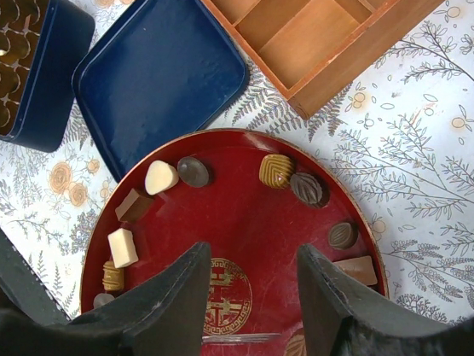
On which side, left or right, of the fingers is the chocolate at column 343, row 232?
right
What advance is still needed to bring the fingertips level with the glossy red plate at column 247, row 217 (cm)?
12.5 cm
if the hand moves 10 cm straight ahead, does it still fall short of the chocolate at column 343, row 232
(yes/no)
no
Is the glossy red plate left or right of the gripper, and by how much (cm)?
0.6 cm left
